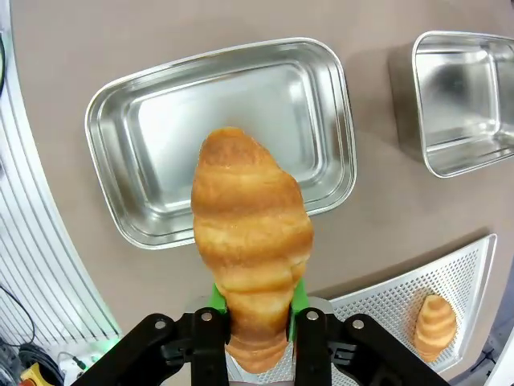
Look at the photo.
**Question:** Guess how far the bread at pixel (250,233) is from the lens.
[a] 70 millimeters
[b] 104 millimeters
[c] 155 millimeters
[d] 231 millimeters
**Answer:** b

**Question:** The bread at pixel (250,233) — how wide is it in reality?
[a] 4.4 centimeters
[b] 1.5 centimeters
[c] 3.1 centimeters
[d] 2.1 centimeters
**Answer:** a

